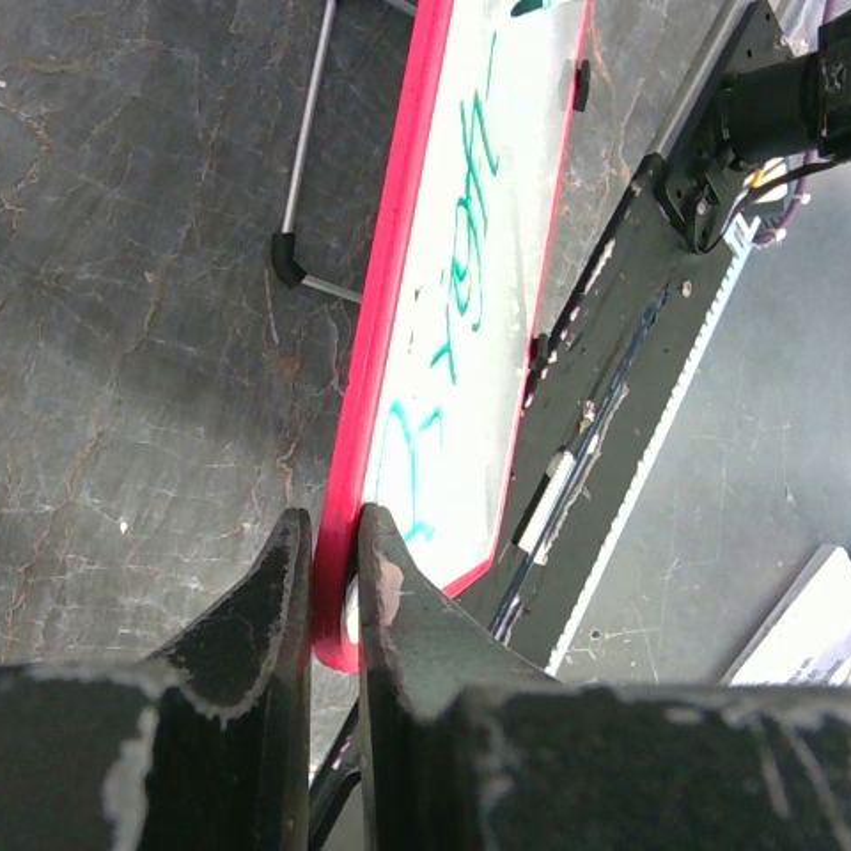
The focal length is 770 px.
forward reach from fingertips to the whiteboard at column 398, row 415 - 1.6 cm.
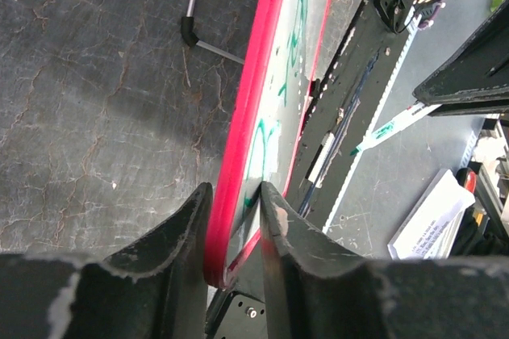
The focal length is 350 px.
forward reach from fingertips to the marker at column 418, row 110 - 7.5 cm.
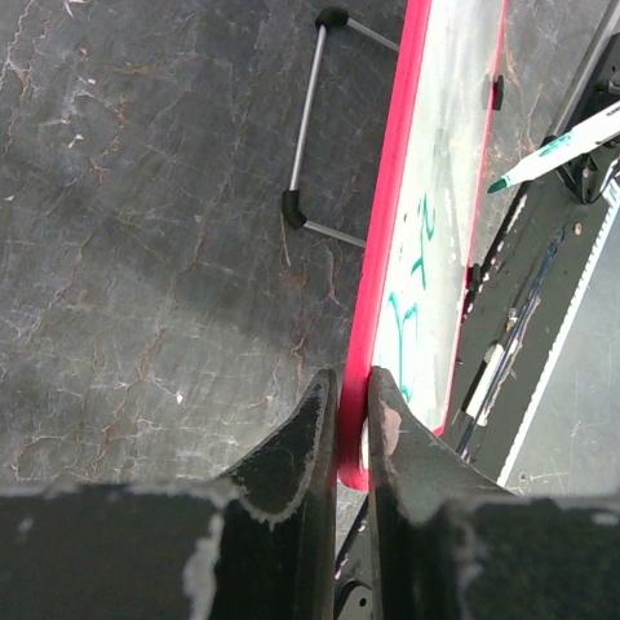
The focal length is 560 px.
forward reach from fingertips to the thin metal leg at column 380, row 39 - 33.6 cm.
